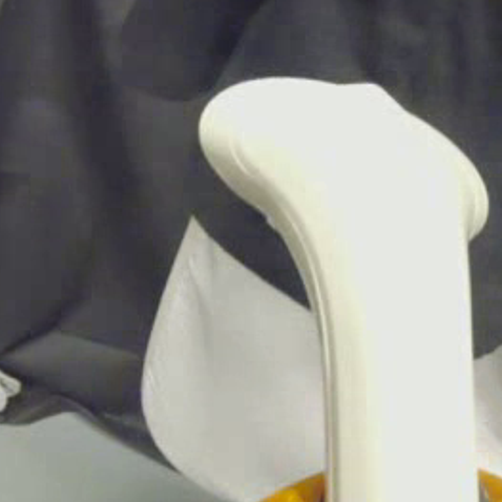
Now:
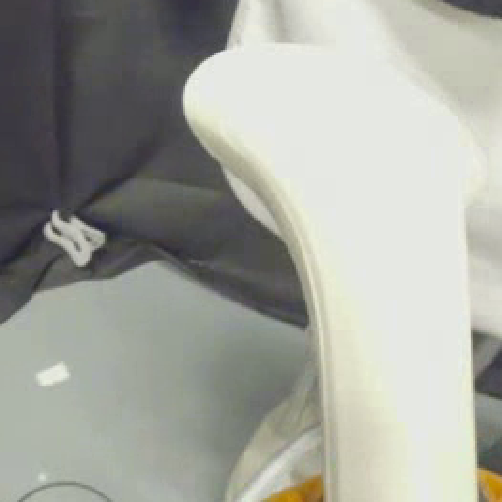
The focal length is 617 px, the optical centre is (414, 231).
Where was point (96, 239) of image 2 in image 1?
[11, 387]
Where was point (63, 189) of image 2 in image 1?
out of view
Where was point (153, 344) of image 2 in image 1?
[68, 491]
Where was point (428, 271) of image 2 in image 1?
moved
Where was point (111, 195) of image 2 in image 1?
[28, 347]
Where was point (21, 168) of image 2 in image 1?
out of view
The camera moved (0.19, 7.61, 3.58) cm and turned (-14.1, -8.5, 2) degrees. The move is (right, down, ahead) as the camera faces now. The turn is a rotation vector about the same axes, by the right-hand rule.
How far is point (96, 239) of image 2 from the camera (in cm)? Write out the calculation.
In image 1: (11, 387)
Lens distortion: too large to triangulate
Depth by eye ≈ 90.5 cm
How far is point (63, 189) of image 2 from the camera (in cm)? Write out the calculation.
In image 1: out of view, so can't triangulate
Depth by eye ≈ 86.4 cm
